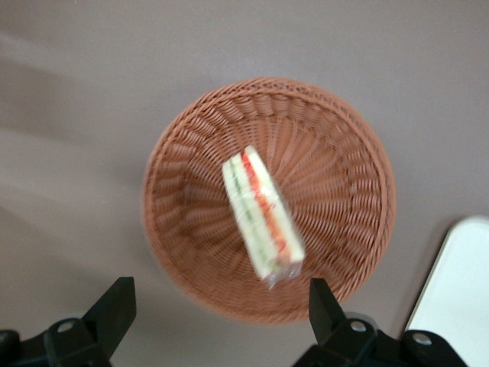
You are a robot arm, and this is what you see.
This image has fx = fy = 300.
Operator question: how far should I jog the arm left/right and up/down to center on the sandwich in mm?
Needs 31 millimeters to the right and 4 millimeters up to point at the sandwich.
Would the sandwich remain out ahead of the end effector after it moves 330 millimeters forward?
no
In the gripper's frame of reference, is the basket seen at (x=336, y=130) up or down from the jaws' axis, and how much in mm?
Nudge it 87 millimeters up.
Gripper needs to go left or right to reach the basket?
Right, no doubt.
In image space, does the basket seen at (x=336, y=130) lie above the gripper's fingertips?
Yes.
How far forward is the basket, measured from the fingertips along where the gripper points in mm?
196 millimeters or so.
